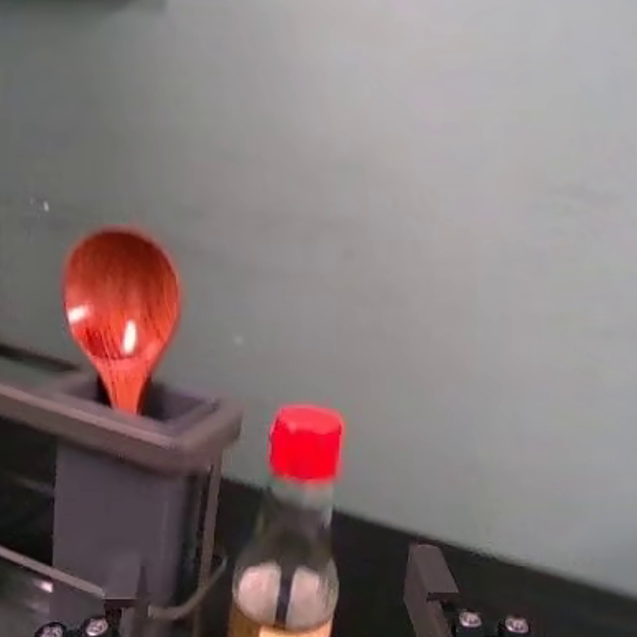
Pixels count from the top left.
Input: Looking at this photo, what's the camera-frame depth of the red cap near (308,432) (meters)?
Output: 0.260 m
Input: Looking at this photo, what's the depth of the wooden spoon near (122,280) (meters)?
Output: 0.320 m
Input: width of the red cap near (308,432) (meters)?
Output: 0.029 m
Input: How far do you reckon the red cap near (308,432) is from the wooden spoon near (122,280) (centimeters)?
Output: 12.3 cm
